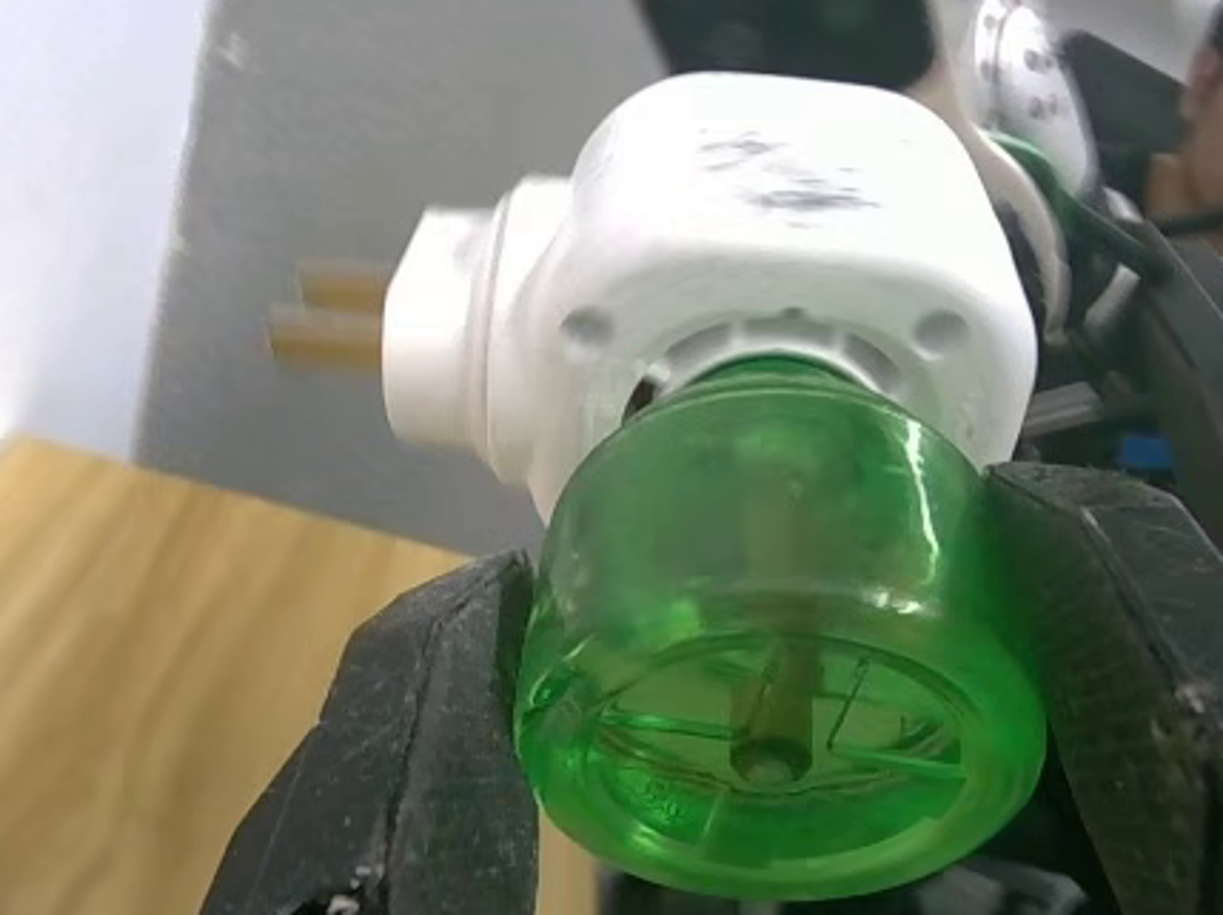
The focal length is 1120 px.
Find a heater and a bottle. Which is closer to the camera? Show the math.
Heater: pixel (756, 272), depth ≈ 11.0 cm
Bottle: pixel (756, 659), depth ≈ 8.8 cm
Comparison: 8.8 < 11.0
Closer: bottle
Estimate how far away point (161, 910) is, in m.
0.285
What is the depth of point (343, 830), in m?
0.066
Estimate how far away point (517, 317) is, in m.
0.125
